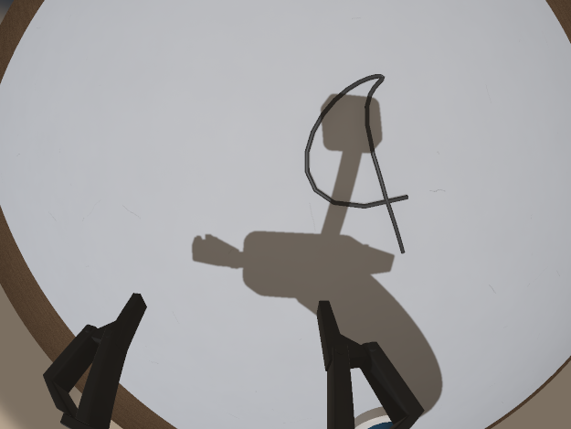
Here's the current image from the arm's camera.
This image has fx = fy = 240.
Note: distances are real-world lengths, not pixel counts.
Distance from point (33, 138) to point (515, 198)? Approximately 60.7 cm.
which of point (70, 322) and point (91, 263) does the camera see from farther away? Point (70, 322).
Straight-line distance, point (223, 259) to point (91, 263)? Approximately 18.8 cm.
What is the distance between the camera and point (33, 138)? Approximately 19.6 cm.
